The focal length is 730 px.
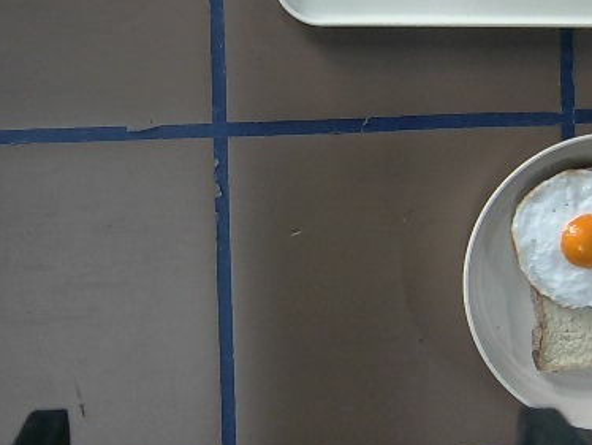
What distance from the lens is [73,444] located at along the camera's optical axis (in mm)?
523

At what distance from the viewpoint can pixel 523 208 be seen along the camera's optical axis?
1.650 ft

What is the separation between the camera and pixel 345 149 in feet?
1.676

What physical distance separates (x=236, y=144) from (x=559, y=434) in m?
0.387

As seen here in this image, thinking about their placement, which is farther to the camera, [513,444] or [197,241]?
[513,444]

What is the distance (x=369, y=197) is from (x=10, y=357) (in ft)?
0.907

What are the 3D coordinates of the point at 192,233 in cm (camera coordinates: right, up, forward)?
(-7.3, -0.8, 51.0)

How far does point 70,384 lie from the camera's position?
1.697 feet

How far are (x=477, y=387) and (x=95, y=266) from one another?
0.281m

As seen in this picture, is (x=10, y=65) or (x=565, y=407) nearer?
(x=10, y=65)

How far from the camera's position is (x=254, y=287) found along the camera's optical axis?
1.700ft

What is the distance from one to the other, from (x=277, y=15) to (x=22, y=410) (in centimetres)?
33.1

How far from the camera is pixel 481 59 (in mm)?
510

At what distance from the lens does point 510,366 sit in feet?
1.725

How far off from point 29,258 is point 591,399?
40.2 centimetres

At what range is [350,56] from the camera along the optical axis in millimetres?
502

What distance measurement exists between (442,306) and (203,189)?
186mm

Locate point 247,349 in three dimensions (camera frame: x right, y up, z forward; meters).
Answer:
(-0.034, -0.089, 0.523)

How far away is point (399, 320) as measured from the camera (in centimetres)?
52.9

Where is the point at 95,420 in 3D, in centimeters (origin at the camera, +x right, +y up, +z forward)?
(-14.2, -14.0, 52.2)
